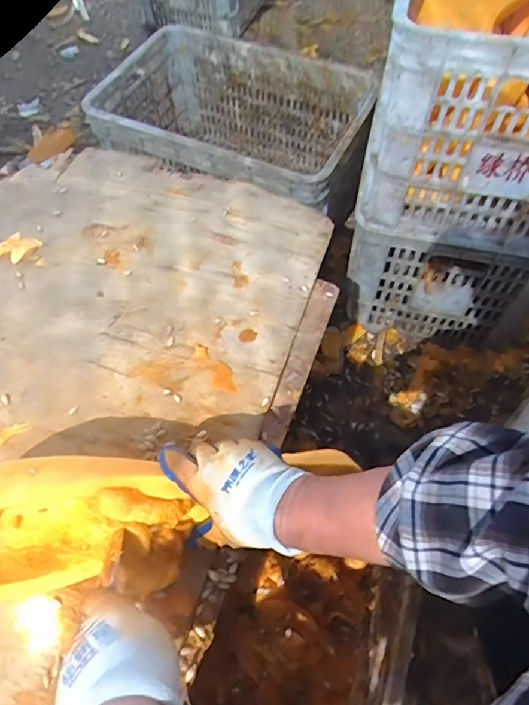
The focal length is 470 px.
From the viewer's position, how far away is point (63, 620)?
0.45 m

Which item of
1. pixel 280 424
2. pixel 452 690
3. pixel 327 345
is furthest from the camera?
pixel 327 345

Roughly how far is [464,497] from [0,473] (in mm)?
376

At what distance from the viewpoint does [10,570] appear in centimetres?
44.3

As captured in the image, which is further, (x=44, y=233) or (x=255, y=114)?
(x=255, y=114)

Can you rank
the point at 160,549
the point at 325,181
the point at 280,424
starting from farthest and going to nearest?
the point at 325,181 → the point at 280,424 → the point at 160,549

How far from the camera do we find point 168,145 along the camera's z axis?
927 millimetres

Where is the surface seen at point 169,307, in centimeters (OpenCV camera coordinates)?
(-13.1, -6.1, 64.8)

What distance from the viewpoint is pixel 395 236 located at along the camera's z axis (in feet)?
2.42

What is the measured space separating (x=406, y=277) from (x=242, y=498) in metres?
0.56

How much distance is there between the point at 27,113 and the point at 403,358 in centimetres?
136.6

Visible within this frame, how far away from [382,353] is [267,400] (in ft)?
1.49

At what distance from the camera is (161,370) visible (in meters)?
0.60

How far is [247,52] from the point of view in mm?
1090

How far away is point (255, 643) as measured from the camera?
588 mm

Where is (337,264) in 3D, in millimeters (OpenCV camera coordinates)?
(162, -195, 1049)

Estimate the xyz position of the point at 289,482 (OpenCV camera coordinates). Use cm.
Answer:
(2.3, 11.7, 42.5)

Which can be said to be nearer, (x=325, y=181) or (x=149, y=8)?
(x=325, y=181)

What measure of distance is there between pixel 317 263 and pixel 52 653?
0.56m

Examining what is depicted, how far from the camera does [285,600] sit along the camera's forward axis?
24.46 inches

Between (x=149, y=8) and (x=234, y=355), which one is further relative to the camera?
(x=149, y=8)

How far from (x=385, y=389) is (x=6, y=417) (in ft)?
2.14

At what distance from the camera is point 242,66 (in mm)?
1131
